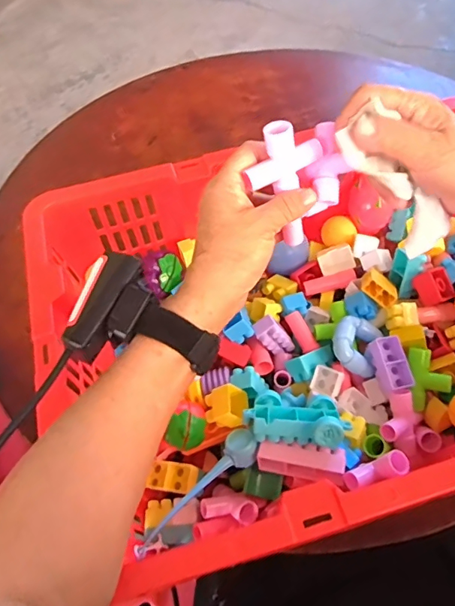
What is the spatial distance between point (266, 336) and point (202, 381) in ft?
0.242

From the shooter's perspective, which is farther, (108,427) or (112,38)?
(112,38)

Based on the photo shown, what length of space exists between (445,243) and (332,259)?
0.116m

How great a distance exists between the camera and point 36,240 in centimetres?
43.2

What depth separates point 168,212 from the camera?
0.501 meters

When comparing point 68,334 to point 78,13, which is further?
point 78,13

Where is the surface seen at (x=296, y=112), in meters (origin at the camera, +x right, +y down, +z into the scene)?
(0.109, -0.304, 0.764)

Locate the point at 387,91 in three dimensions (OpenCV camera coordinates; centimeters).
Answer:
(10.6, -14.1, 31.8)

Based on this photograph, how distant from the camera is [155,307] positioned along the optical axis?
11.98 inches

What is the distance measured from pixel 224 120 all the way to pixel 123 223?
353mm

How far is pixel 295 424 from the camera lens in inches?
15.40

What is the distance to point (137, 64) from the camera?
5.888 feet

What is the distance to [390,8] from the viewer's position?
1701 millimetres

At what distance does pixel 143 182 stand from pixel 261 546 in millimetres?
336

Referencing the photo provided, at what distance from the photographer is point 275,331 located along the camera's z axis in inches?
17.94

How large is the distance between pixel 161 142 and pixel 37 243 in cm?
37.3

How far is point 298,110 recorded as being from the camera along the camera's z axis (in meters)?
0.765

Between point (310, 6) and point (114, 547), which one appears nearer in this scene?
point (114, 547)

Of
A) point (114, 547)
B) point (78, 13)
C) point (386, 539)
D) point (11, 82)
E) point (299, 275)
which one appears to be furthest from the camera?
point (78, 13)

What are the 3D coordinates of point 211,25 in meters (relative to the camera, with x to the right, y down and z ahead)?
(-0.061, -1.050, 1.815)

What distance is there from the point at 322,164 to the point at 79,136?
528 millimetres

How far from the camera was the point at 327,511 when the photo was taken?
0.300 m

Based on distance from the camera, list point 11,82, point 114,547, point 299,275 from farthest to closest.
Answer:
1. point 11,82
2. point 299,275
3. point 114,547
